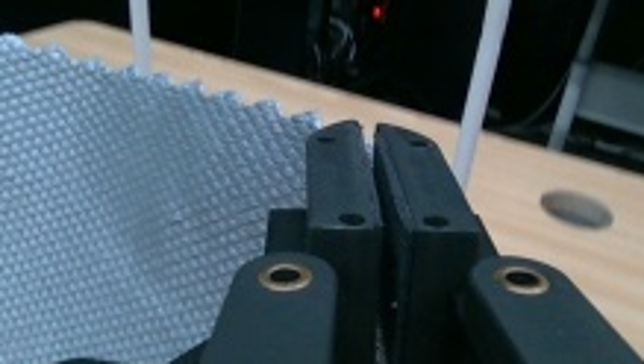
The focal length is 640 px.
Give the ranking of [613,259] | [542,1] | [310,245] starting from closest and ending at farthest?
[310,245]
[613,259]
[542,1]

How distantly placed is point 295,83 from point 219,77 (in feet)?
0.241

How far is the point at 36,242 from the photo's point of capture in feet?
0.507

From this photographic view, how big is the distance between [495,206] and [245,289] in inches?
15.72

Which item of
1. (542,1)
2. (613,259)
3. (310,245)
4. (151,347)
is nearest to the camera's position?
(310,245)

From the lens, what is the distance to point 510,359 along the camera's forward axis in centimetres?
6.2

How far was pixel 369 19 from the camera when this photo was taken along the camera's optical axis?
2069 mm

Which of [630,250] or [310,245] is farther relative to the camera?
[630,250]

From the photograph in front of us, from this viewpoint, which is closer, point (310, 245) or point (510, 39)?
point (310, 245)

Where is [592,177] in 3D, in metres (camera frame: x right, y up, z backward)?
(0.211, 0.004, -0.500)

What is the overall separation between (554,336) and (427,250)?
0.063ft

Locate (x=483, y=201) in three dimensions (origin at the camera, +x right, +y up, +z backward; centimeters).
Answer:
(11.4, -1.3, -45.4)

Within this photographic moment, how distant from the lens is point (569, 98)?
1.590 metres

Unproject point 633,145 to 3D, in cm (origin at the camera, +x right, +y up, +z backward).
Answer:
(95.4, 11.4, -196.0)

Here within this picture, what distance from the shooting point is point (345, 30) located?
192.4 centimetres

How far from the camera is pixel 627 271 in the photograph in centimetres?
39.5

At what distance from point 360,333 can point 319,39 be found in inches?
71.24

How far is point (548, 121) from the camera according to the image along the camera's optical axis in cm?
198.0

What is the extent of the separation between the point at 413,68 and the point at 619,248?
161.5 centimetres

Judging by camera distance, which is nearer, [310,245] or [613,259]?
[310,245]

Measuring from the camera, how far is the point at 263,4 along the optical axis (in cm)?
162.8

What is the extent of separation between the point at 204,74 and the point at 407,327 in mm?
555

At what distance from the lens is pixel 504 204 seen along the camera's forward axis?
0.454m
